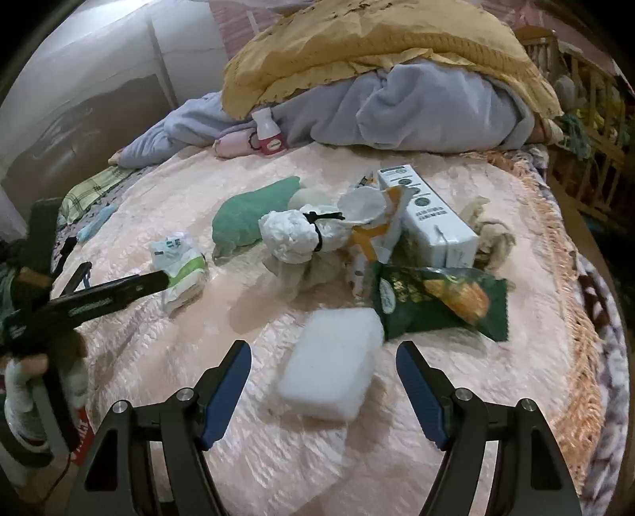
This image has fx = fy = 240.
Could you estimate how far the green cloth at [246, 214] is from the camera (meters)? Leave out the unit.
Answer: 0.247
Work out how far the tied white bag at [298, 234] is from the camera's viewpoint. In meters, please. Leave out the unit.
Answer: 0.142
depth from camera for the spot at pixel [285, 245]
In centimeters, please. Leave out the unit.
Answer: 14.2
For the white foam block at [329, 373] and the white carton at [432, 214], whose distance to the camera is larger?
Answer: white carton
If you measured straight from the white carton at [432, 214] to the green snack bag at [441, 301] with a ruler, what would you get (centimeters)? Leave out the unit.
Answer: 5.8
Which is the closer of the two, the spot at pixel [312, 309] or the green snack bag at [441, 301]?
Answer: green snack bag at [441, 301]
